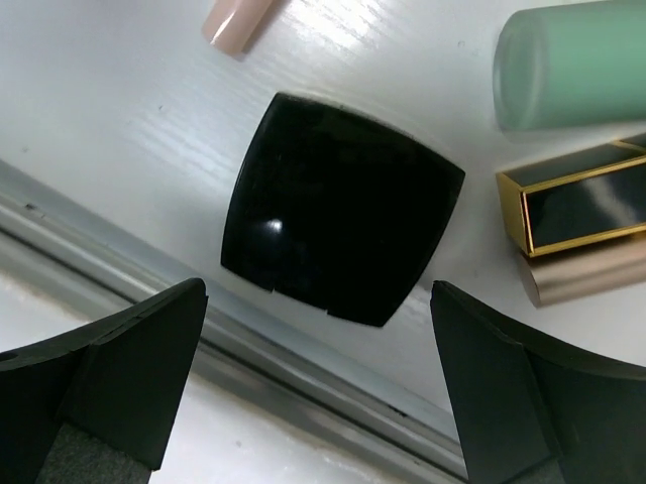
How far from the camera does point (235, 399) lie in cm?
17.6

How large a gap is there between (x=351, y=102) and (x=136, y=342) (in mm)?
96

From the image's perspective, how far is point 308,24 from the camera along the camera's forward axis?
12.3cm

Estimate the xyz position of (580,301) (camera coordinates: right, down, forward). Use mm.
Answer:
(95, 24, 150)

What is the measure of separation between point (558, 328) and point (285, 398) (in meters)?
0.122

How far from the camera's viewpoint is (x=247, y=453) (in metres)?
0.187

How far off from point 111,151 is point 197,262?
5.2 centimetres

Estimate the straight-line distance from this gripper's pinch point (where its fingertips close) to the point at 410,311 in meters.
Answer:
0.039

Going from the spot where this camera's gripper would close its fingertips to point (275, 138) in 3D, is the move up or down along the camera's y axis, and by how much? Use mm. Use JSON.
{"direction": "up", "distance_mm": 50}

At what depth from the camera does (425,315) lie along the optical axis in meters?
0.158

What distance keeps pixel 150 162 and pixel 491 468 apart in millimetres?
143

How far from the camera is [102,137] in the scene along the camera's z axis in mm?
143

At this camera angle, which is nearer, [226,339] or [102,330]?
[102,330]

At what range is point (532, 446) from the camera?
0.074m

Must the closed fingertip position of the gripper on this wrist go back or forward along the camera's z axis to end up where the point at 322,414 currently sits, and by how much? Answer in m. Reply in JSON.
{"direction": "forward", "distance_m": 0.038}

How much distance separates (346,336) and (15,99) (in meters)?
0.152

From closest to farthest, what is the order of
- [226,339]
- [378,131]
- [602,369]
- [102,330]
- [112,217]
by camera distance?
1. [602,369]
2. [102,330]
3. [378,131]
4. [112,217]
5. [226,339]

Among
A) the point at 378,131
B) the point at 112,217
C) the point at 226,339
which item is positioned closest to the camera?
the point at 378,131

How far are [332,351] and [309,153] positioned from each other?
93 millimetres

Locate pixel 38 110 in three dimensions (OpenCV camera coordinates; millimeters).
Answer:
(-106, -46, 141)

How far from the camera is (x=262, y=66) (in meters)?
0.129

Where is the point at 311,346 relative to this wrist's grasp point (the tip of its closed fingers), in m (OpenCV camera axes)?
(-0.003, 0.028, 0.026)

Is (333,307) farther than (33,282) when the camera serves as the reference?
No

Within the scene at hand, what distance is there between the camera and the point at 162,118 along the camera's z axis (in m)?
0.138

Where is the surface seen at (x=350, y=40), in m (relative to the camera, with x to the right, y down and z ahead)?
(0.006, -0.062, 0.124)

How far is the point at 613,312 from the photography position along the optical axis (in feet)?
0.492
